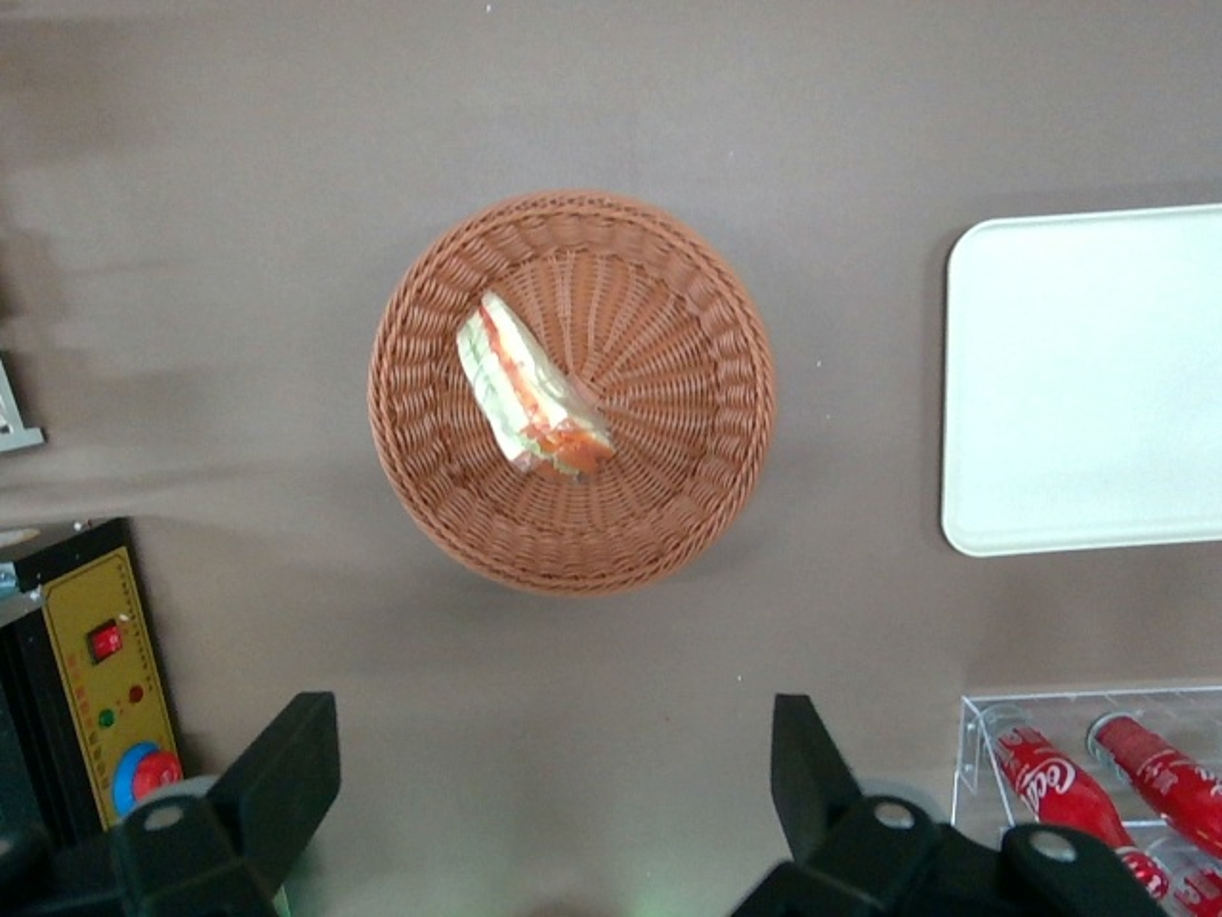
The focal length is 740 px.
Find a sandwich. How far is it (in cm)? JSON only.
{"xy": [531, 392], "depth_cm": 48.0}
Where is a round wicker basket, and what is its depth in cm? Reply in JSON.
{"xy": [673, 501], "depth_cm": 58.2}
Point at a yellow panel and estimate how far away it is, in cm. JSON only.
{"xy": [100, 669], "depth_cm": 56.5}
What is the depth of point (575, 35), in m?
0.53
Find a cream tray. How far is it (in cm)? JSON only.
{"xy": [1089, 383], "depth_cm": 58.3}
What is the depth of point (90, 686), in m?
0.56
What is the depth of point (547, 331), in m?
0.56
